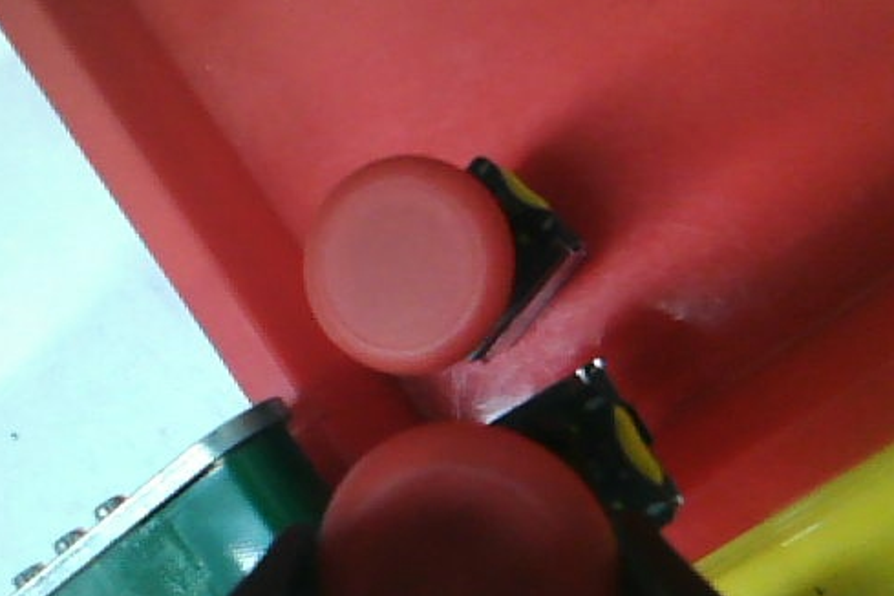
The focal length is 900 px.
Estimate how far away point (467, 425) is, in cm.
11.2
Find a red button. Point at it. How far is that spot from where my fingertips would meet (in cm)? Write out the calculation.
Where the fingertips would meet: pixel (475, 591), depth ≈ 11.7 cm
Red button: pixel (410, 247), depth ≈ 15.6 cm
Forward = object depth - fingertip depth = 15.6 - 11.7 = 3.9 cm
Right of the fingertips ≈ -1.0 cm
Down from the fingertips ≈ -4.9 cm
Total distance = sqrt(forward^2 + right^2 + down^2) = sqrt(3.9^2 + (-1.0)^2 + (-4.9)^2) = 6.3 cm
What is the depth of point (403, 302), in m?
0.16
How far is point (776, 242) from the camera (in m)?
0.21
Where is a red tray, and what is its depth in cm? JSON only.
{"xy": [779, 123], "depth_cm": 20.8}
